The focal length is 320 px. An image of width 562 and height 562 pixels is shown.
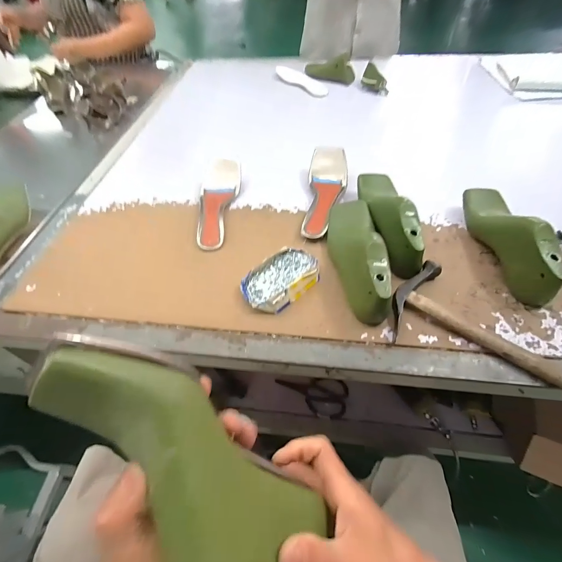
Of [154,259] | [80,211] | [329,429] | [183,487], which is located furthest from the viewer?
[329,429]

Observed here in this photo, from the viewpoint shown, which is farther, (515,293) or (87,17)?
(87,17)

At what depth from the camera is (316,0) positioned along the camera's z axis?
3.624 ft

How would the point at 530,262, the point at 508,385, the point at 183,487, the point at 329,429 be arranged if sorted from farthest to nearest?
1. the point at 329,429
2. the point at 530,262
3. the point at 508,385
4. the point at 183,487

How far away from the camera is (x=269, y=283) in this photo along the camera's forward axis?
20.01 inches

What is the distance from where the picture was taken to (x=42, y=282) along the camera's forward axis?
0.546 meters

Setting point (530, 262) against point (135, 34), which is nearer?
point (530, 262)

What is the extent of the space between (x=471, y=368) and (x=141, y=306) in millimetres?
488

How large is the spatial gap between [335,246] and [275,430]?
0.469m

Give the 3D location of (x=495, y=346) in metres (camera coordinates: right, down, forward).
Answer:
(0.280, 0.086, 0.413)

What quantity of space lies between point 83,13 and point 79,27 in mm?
51

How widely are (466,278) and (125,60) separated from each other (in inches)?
60.11

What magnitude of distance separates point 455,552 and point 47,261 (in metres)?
0.836

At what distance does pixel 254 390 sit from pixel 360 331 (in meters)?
0.428

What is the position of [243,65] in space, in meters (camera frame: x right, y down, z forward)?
(-0.127, -0.736, 1.080)

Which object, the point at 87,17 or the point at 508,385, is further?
the point at 87,17

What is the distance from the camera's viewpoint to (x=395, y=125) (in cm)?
91.6

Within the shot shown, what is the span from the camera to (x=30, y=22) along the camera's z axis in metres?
1.123

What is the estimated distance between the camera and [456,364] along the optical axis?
1.371 feet

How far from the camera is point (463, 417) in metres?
0.723

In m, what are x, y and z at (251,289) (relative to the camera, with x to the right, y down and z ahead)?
(-0.047, 0.014, 0.504)

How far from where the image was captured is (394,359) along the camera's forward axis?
1.400ft

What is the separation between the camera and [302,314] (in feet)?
1.583
